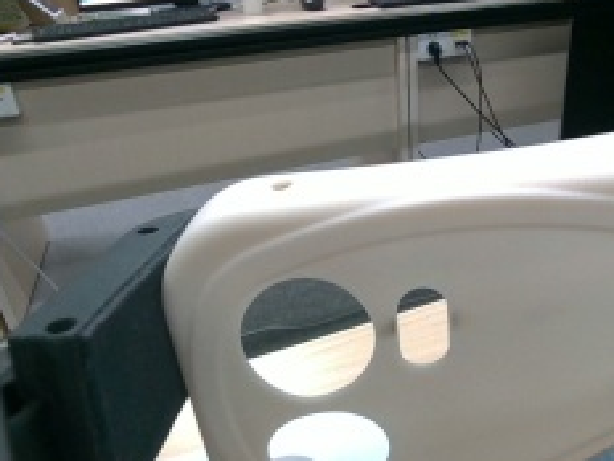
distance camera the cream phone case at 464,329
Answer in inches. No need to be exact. Approx. 3 inches
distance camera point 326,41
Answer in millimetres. Approx. 1116 millimetres
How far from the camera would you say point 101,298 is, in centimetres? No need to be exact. Approx. 7 centimetres
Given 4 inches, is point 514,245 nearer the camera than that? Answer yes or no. Yes
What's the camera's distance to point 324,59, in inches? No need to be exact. Approx. 63 inches
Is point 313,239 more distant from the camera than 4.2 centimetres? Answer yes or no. Yes
